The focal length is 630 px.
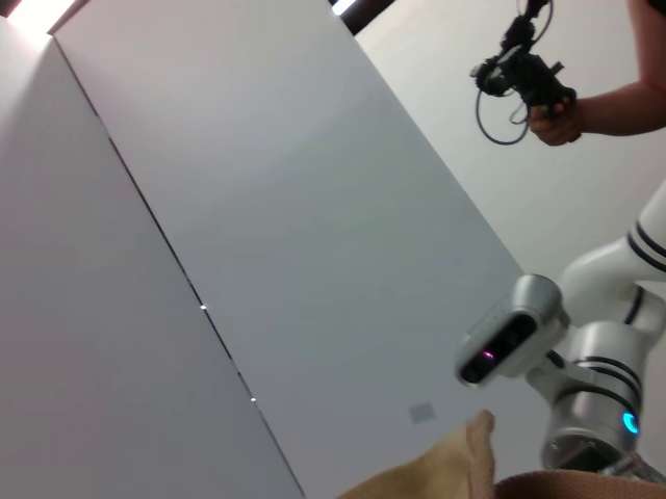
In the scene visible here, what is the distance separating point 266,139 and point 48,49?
1.386ft

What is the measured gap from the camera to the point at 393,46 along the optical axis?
272.1 cm

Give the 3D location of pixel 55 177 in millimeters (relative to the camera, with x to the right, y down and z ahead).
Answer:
(-356, -99, 841)

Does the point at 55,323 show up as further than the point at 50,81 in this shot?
No

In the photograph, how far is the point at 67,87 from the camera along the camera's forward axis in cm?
100.6

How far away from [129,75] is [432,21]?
191.5 cm

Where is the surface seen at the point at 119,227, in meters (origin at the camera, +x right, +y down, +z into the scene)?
(-0.287, -0.035, 0.881)

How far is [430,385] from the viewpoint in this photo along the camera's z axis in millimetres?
774

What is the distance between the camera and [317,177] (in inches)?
34.20

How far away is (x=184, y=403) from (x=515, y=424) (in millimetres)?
387

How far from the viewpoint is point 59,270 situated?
2.413ft

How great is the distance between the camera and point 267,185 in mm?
895

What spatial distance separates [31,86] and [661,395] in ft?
5.83

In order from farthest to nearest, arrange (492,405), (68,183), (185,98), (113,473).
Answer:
(185,98) > (68,183) > (492,405) > (113,473)

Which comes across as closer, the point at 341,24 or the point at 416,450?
the point at 416,450

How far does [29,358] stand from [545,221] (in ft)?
6.12

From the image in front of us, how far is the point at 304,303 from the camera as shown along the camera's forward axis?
2.791 feet

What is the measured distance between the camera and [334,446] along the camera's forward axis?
0.81 metres

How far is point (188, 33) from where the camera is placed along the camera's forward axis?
976 millimetres

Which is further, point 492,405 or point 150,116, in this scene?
point 150,116

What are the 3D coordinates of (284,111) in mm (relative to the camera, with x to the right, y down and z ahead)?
(-59, -200, 901)

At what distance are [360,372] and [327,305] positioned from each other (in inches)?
3.88

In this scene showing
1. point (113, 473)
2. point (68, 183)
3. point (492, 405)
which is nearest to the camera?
point (113, 473)
